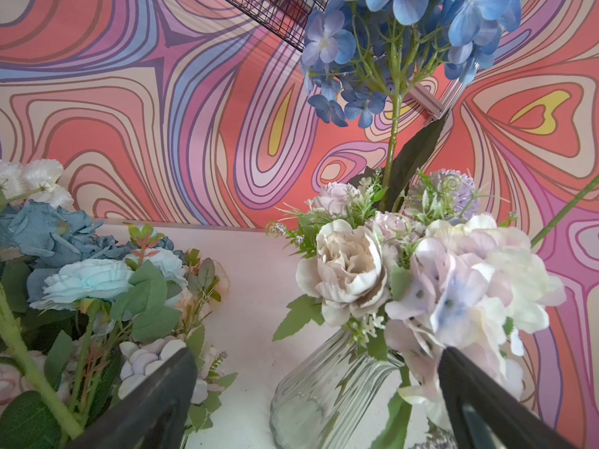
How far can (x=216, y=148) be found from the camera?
0.518 m

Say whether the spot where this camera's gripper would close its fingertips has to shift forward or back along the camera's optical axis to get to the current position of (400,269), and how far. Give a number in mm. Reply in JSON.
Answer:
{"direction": "forward", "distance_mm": 49}

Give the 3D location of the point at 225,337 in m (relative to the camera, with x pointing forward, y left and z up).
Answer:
(0.390, 0.109, -0.159)

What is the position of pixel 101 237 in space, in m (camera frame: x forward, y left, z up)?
(0.328, 0.242, -0.014)

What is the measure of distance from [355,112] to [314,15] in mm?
92

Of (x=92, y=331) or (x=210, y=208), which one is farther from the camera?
(x=210, y=208)

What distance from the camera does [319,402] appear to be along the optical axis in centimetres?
26.5

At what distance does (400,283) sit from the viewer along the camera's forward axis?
14.1 centimetres

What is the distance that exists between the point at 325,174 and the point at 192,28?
1.340ft

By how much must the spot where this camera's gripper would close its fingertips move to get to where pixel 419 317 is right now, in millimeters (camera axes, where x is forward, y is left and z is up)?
(33, -57, 4)

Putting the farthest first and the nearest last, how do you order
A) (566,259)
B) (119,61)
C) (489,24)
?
(566,259), (119,61), (489,24)

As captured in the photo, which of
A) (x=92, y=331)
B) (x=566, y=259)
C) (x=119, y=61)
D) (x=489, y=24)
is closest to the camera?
(x=489, y=24)

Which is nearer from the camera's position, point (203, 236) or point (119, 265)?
point (119, 265)

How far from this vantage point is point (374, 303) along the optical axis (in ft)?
0.463

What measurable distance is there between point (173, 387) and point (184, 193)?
1.651 ft

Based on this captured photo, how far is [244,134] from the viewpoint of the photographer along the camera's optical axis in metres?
0.527

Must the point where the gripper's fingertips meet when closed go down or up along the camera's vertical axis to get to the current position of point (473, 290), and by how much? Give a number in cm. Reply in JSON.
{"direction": "up", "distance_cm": 1.8}

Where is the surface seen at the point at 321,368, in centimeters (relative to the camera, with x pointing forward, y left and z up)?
(27.4, -2.5, -14.6)

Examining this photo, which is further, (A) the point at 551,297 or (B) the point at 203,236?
(B) the point at 203,236

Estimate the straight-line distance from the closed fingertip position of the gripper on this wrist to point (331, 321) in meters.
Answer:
0.063

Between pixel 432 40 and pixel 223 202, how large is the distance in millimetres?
497

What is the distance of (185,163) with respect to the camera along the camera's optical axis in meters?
0.507

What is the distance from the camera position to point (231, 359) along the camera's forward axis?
0.367 metres

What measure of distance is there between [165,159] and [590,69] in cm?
88.7

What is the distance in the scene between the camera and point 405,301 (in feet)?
0.445

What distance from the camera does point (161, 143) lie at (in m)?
0.469

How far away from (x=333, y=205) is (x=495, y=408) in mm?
160
